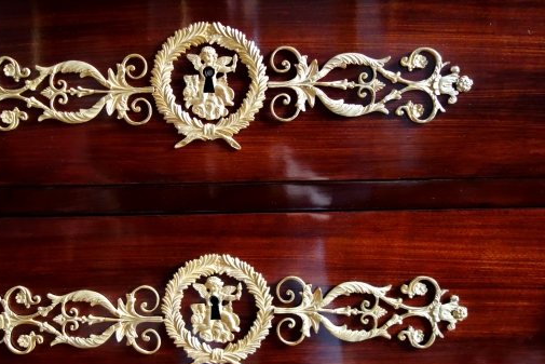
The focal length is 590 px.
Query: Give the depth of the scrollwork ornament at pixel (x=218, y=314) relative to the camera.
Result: 32.6 centimeters
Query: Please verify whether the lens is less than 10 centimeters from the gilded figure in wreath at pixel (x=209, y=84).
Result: No
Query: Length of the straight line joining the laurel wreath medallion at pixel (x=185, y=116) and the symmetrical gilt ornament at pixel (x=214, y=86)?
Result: 2.2 centimeters
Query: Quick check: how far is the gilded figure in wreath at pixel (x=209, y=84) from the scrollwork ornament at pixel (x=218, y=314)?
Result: 12.5 centimeters
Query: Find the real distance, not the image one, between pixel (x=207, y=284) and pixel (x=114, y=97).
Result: 11.2 centimeters
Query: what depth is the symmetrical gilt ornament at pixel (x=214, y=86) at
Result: 31.3 centimeters
